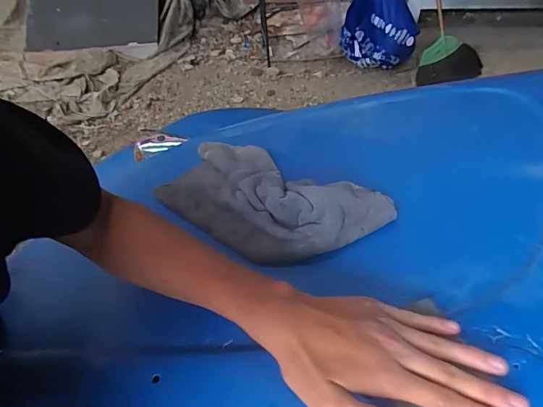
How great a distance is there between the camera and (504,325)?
343 mm

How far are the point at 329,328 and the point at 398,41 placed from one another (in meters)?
1.898

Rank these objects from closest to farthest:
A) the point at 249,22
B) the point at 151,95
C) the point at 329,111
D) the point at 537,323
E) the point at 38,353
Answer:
the point at 537,323
the point at 38,353
the point at 329,111
the point at 151,95
the point at 249,22

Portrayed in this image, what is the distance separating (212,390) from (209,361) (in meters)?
0.026

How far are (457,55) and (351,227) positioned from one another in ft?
6.354

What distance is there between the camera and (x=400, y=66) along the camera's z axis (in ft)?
6.830

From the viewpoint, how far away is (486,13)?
2.286 metres

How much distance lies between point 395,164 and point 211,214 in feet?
0.913

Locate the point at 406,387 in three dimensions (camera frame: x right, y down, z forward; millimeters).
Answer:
(97, 131, 306)

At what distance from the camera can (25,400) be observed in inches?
16.37

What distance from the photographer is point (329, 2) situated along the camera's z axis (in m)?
2.051

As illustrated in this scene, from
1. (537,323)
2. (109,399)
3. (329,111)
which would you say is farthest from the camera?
(329,111)

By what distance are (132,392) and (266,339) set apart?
0.479 feet

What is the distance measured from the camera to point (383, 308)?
0.349 metres

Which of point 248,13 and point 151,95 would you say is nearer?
point 151,95

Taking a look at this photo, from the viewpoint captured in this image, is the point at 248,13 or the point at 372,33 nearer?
the point at 372,33

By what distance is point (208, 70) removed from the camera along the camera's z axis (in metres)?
2.285

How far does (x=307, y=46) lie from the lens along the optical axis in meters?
2.336

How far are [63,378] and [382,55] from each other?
76.70 inches

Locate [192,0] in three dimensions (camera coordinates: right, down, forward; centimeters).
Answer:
(-45.6, -116.8, 246.0)

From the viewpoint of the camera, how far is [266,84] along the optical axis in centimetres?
222.4

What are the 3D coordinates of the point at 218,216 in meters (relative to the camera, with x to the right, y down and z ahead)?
(-0.063, 0.016, 0.510)

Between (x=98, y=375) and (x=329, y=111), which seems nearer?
(x=98, y=375)
